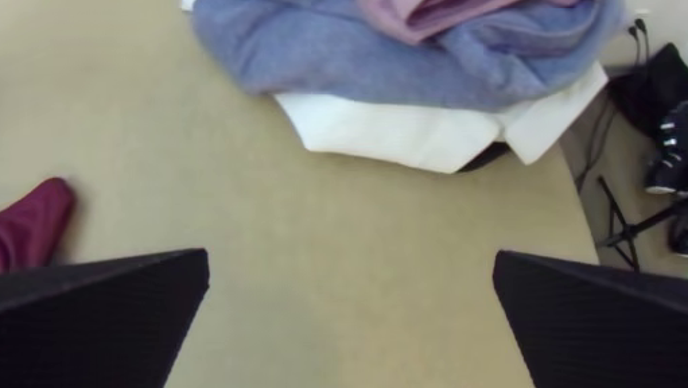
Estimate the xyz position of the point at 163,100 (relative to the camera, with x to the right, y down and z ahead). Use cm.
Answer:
(-13.5, -6.7, 32.2)

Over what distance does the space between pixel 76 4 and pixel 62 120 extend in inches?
4.89

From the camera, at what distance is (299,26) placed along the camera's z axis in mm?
269

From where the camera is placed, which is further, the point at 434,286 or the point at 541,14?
the point at 434,286

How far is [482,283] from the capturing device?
0.297m

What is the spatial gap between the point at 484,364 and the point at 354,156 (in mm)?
166

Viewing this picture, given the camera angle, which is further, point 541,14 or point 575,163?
point 575,163

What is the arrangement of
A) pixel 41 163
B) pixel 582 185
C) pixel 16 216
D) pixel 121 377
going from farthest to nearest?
pixel 582 185
pixel 41 163
pixel 16 216
pixel 121 377

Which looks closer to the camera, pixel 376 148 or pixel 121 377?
pixel 121 377

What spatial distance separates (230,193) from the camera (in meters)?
0.304

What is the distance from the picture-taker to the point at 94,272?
6.8cm

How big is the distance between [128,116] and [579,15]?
30.4 cm

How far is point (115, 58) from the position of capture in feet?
1.086

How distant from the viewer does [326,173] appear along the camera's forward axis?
1.032ft

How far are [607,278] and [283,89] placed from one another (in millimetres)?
248

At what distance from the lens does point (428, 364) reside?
277mm

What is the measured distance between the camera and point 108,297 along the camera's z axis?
0.221 feet

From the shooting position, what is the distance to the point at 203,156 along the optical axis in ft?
1.019

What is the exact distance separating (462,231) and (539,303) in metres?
0.225

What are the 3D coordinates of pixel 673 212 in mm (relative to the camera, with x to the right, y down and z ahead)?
(854, 71, 983)

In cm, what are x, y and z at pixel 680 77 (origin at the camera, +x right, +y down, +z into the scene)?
(116.0, -36.9, 124.7)

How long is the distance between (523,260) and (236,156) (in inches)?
9.79

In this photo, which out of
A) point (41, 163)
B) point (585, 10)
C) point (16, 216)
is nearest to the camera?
point (585, 10)
